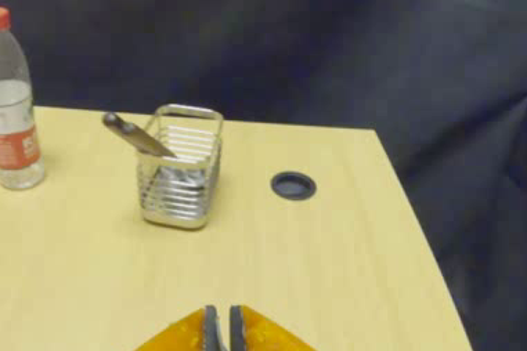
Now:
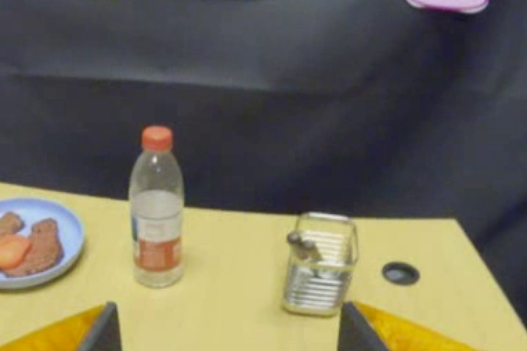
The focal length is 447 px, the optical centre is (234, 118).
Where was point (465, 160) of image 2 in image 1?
[393, 69]
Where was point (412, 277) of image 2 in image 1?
[308, 191]
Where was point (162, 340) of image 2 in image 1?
[5, 246]
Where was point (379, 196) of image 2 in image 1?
[300, 106]
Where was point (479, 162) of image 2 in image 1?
[409, 72]
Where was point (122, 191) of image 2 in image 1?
hidden
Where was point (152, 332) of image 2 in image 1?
out of view
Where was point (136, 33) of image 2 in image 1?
out of view
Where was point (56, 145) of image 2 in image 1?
out of view
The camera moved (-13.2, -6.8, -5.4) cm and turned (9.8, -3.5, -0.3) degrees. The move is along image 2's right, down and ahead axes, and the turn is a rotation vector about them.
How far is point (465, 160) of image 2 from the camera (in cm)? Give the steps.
In image 1: (393, 69)
Lens distortion: too large to triangulate
Depth by eye ≈ 82.3 cm
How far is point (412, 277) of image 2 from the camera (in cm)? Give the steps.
In image 1: (308, 191)
Lens distortion: too large to triangulate
Depth by eye ≈ 54.5 cm
